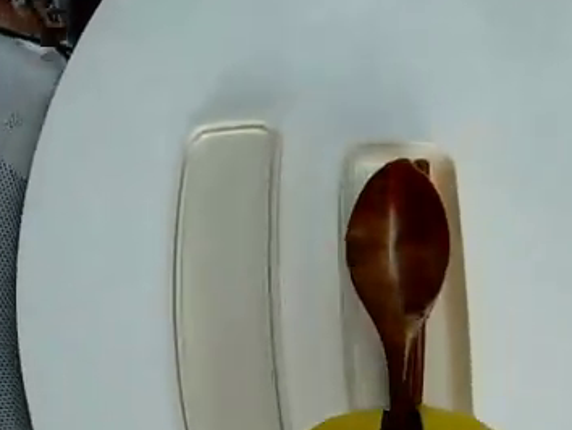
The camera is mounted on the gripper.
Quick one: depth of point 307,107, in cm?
about 18.6cm
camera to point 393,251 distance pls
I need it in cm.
about 12.1cm
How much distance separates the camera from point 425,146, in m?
about 0.171m
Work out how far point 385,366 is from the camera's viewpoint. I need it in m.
about 0.135m
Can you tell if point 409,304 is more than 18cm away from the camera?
no
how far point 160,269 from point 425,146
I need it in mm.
about 154mm
